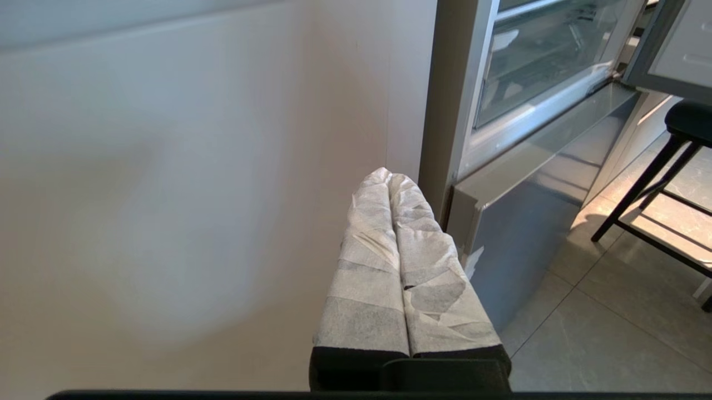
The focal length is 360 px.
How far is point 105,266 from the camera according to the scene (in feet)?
0.925

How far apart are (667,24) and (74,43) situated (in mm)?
910

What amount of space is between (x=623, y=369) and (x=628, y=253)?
50.2 cm

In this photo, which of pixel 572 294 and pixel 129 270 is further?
pixel 572 294

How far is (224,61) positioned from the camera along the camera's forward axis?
26.0 centimetres

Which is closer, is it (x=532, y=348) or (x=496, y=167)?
(x=496, y=167)

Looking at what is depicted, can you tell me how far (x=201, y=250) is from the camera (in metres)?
0.334

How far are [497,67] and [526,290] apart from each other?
32.06 inches

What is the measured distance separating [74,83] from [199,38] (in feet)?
0.258

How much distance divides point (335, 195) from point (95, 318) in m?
0.249

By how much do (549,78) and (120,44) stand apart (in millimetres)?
638

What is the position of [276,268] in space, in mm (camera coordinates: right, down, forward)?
(-92, 75, 415)

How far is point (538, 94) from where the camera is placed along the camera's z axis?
24.90 inches

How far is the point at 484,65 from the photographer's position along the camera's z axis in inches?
17.79

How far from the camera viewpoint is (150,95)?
0.240 meters

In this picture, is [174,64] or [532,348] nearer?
[174,64]

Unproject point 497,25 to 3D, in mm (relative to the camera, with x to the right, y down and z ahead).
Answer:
(176, -221, 450)

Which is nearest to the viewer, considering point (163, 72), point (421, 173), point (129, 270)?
point (163, 72)

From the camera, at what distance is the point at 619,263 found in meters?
1.385

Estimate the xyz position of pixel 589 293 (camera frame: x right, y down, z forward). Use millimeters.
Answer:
(844, 327, 1298)

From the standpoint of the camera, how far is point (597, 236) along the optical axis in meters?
1.456

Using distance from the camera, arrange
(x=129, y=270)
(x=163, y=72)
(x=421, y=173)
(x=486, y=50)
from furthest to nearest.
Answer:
1. (x=421, y=173)
2. (x=486, y=50)
3. (x=129, y=270)
4. (x=163, y=72)

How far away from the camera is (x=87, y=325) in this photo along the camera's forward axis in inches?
11.73
